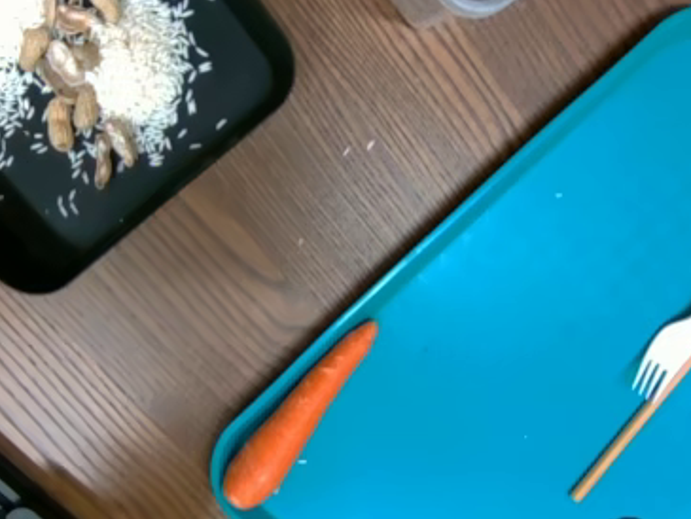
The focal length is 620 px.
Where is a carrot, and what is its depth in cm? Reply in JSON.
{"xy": [258, 470], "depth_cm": 36.0}
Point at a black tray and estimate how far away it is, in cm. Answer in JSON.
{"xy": [35, 245], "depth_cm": 34.2}
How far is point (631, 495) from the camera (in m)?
0.413
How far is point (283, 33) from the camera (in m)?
0.319
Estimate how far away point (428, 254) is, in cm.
35.5
